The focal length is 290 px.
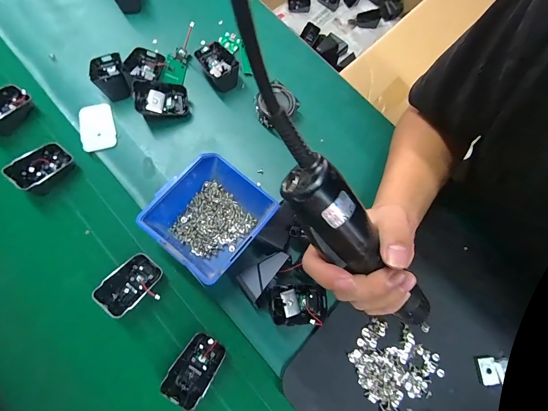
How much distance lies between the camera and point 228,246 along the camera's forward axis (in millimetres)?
373

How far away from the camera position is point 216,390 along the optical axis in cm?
34.4

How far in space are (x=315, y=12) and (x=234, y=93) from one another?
26.86 inches

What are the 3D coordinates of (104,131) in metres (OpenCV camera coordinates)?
(-0.235, -0.103, 0.407)

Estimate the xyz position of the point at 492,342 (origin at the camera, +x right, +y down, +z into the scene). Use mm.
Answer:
(260, 163, 350)

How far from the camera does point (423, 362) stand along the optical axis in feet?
1.127

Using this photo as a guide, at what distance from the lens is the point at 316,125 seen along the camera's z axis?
42.7cm

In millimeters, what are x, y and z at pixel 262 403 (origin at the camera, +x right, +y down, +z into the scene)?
(-13, 230, 341)

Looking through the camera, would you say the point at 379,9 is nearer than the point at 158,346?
No

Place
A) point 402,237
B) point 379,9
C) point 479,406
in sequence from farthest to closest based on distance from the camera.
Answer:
point 379,9 > point 479,406 > point 402,237

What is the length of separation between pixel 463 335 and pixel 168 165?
43.2 cm

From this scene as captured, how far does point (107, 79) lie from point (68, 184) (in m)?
0.153

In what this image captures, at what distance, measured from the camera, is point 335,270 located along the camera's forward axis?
0.202 m

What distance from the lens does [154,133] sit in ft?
1.352

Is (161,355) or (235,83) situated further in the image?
(235,83)

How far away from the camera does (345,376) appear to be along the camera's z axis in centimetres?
33.6

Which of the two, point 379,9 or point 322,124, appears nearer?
point 322,124

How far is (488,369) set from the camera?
34.2 cm

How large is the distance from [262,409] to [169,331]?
14.1 cm

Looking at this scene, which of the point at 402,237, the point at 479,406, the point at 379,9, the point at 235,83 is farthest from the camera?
the point at 379,9

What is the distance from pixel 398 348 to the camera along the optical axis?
346mm

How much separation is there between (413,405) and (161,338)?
30.3cm

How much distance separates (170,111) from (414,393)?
467 millimetres
